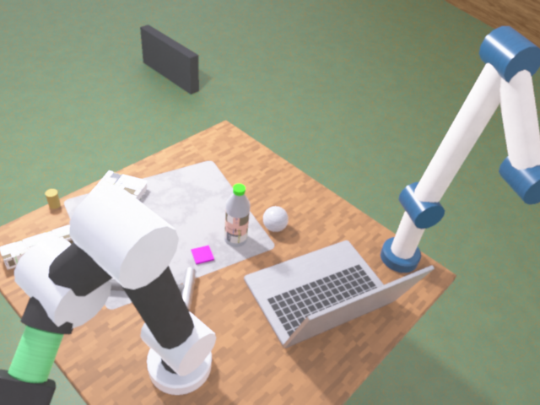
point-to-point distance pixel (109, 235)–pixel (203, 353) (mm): 421
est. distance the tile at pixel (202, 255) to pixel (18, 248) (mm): 424
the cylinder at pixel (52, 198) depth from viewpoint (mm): 1290
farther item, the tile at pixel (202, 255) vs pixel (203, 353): tile at pixel (202, 255)
